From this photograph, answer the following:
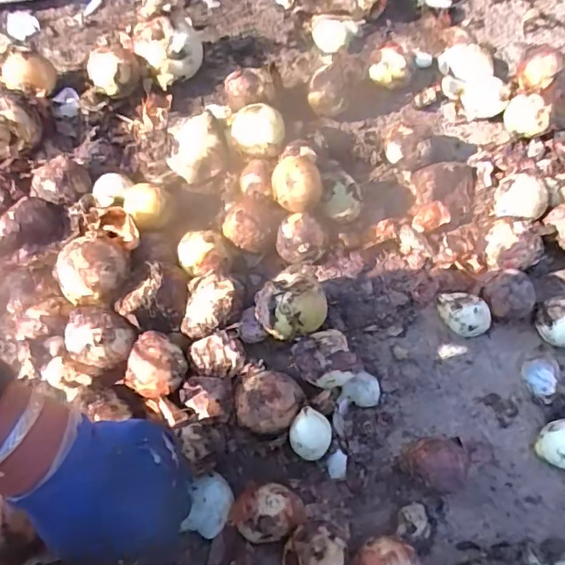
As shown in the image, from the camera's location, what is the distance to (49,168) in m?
0.544

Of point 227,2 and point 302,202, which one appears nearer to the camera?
point 302,202

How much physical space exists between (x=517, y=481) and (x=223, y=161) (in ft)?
1.493

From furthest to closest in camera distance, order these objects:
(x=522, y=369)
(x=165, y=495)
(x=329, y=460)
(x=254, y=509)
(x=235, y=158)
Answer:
(x=235, y=158), (x=522, y=369), (x=329, y=460), (x=254, y=509), (x=165, y=495)

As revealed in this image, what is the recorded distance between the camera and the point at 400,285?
58.2cm

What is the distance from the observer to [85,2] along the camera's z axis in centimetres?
69.0

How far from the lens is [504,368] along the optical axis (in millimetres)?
545

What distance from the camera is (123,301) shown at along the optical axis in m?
0.502

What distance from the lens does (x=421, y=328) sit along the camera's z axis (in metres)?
0.564

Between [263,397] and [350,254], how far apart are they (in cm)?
19.1

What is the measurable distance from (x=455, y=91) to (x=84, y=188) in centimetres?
46.8

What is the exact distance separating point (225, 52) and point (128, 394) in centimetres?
43.6

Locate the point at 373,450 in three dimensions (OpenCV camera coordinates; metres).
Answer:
(0.090, 0.167, 0.509)

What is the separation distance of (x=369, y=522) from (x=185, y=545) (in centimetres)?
17.1

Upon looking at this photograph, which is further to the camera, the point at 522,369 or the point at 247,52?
the point at 247,52

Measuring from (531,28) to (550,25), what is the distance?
0.031 meters

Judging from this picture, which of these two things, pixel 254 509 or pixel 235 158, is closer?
pixel 254 509

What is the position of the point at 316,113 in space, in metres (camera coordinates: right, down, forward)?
(0.041, -0.204, 0.657)

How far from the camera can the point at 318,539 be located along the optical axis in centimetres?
41.8

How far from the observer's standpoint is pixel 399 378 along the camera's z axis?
0.541 meters

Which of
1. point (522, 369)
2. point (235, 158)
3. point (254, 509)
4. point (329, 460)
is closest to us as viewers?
point (254, 509)

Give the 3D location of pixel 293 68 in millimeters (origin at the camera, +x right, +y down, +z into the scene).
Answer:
(15, -273, 697)

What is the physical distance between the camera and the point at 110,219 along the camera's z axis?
1.788ft
